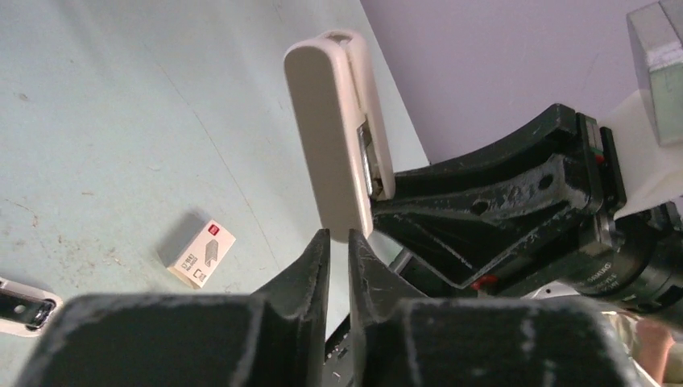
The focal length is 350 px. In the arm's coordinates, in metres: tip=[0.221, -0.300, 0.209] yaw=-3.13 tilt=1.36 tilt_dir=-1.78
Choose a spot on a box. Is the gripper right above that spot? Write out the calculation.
Box: at (192, 268)
Going straight down, the gripper lands at: (158, 281)
Gap right in the picture ≈ 0.019 m
Gap up in the picture ≈ 0.012 m
Picture right, in the arm's axes = (cos(yaw), sin(yaw)) = (cos(-3.13), sin(-3.13)) = (-1.000, -0.012)
Picture up, in the arm's axes = (-sin(yaw), cos(yaw)) = (0.012, -1.000)
Move = gap right · picture right + gap up · picture up = 0.019 · (-1.000, -0.012) + 0.012 · (0.012, -1.000) = (-0.019, -0.012) m
New position = tip + move = (0.221, -0.300) + (-0.019, -0.012) = (0.202, -0.312) m
Length of the move = √((-0.019)² + (-0.012)²) = 0.022 m
Lined up (within 0.02 m)? 0.022 ≥ 0.02, so no
